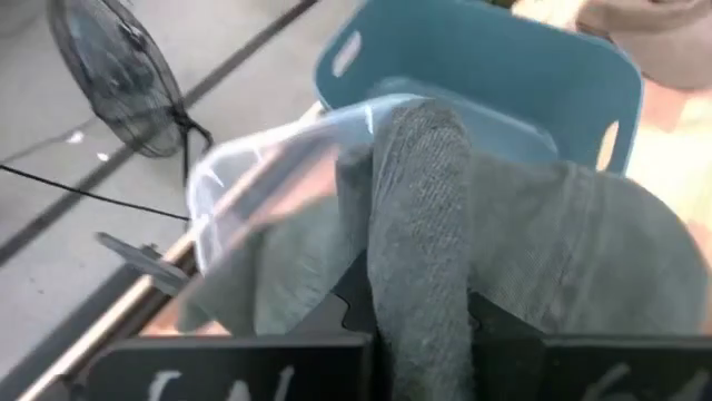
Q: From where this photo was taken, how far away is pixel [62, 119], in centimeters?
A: 159.3 cm
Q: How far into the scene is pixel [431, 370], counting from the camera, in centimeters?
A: 6.3 cm
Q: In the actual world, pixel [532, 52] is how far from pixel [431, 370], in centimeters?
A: 40.2 cm
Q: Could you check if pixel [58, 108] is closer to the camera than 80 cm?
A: no
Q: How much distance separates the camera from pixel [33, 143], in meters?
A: 1.536 m
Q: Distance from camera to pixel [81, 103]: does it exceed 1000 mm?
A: yes
